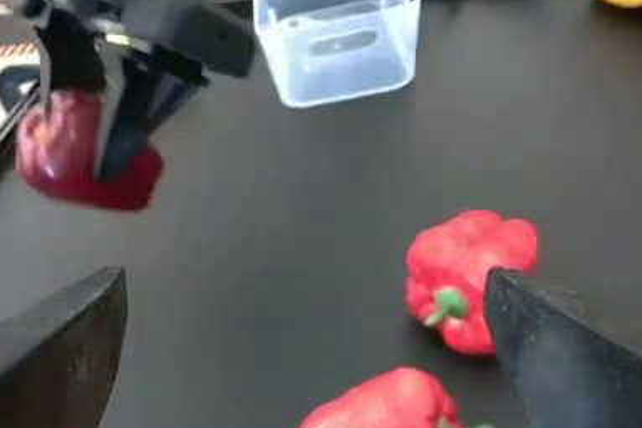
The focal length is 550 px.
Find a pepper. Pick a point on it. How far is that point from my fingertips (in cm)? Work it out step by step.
Where the fingertips would meet: at (310, 290), depth ≈ 11.0 cm
Pepper: at (480, 240), depth ≈ 28.4 cm
Ahead = object depth − fingertip depth = 28.4 − 11.0 = 17.4 cm
Right of the fingertips ≈ 10.5 cm
Down from the fingertips ≈ 0.5 cm
Distance = √(ahead² + right² + down²) = √(17.4² + 10.5² + 0.5²) = 20.3 cm
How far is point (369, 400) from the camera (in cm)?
24.1
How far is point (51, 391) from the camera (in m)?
0.075
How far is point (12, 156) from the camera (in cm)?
55.8
